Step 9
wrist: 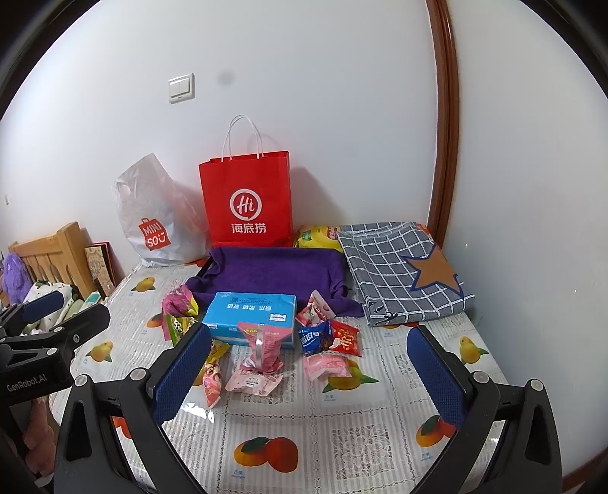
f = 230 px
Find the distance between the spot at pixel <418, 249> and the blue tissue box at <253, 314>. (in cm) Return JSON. {"answer_cm": 45.2}
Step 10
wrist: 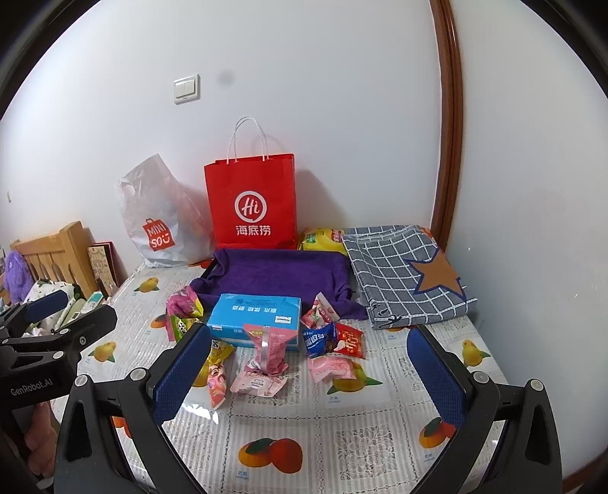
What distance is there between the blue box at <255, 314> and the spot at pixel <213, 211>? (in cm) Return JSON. {"answer_cm": 33.7}
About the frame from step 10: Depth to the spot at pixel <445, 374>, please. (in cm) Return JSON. {"answer_cm": 7.0}
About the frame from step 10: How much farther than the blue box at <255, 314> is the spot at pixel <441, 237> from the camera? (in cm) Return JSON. {"answer_cm": 32.4}
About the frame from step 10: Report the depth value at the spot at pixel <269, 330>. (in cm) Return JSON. {"answer_cm": 33.9}
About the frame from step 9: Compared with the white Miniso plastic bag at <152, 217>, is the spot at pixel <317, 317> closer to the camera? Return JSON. {"answer": true}
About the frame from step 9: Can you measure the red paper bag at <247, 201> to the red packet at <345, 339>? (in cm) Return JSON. {"answer_cm": 40.0}
